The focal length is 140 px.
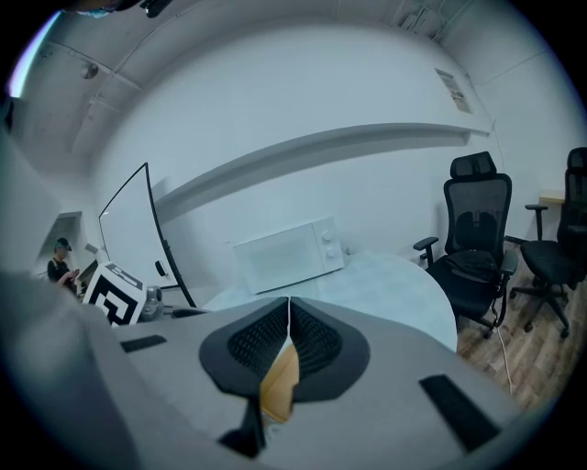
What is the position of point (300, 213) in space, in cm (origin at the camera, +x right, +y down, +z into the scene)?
(4.4, -13.0, 93.7)

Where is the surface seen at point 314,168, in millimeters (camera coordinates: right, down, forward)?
(137, -436, 889)

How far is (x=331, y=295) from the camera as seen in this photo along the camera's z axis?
47.0 centimetres

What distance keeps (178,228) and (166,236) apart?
188mm

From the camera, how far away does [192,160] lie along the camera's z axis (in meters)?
0.75

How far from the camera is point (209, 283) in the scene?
104.9cm

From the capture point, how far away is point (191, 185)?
851mm

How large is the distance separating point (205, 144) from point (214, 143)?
0.216 feet

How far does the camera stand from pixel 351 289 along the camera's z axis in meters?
0.46

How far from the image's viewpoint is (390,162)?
0.86 meters

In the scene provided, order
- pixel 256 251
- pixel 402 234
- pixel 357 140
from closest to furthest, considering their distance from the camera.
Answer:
pixel 256 251 < pixel 357 140 < pixel 402 234

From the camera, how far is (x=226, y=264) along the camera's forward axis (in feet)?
3.33

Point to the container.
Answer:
[281, 386]

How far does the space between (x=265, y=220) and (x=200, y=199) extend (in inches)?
21.70

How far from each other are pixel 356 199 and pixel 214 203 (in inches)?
40.71

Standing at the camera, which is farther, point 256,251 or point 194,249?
point 194,249

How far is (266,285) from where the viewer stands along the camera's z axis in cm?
59.9

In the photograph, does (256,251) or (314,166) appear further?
(314,166)
